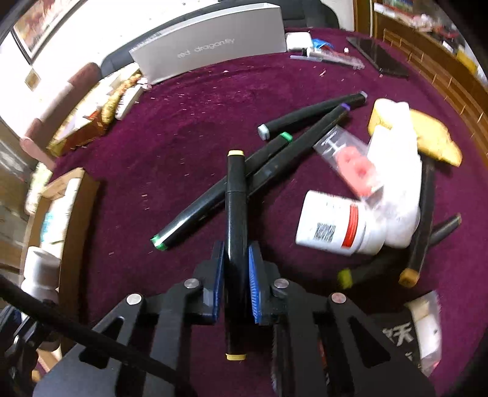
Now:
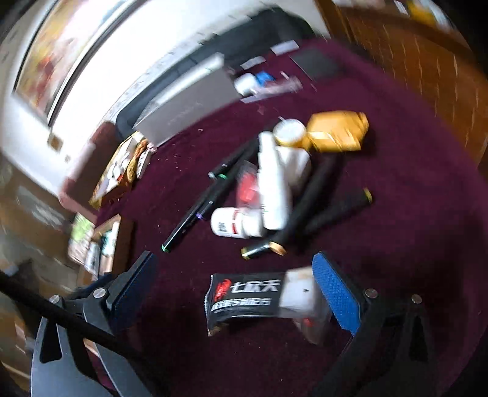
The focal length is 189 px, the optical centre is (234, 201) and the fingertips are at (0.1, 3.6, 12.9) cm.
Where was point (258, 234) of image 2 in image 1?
[374, 251]
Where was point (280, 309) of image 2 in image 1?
[421, 362]
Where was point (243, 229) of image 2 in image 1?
[362, 240]
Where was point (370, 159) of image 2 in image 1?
[449, 178]
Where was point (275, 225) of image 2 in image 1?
[401, 241]
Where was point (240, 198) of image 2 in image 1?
[349, 183]
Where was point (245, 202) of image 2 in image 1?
[359, 193]
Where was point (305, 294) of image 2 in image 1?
[435, 337]
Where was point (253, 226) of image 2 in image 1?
[375, 237]
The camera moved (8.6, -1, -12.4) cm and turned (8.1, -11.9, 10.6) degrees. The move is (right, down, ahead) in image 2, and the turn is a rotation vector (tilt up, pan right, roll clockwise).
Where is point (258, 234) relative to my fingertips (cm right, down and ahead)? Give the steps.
Same point in image 1: (374, 251)
Lens distortion: too large to triangulate
Estimated depth ≈ 19.1 cm
Right of the camera = (x - centre x) × depth / focal length = (258 - 234) × 19.1 / 189 = 2.4 cm
Down from the camera = (y - centre y) × depth / focal length = (234 - 201) × 19.1 / 189 = 3.3 cm
Offset = (right, down, depth) - fingertips = (2.4, 3.3, 19.1) - (0.1, 3.6, 12.9) = (2.3, -0.3, 6.2) cm
Between the fingers? no
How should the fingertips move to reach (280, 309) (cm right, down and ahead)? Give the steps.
Same point in image 1: (421, 362)
Lens distortion: too large to triangulate
Estimated depth ≈ 12.5 cm
Right of the camera ≈ 3.5 cm
Down from the camera ≈ 8.4 cm
Offset = (right, down, depth) - fingertips = (3.5, 8.4, 12.5) - (0.1, 3.6, 12.9) = (3.4, 4.8, -0.4) cm
Between the fingers? no
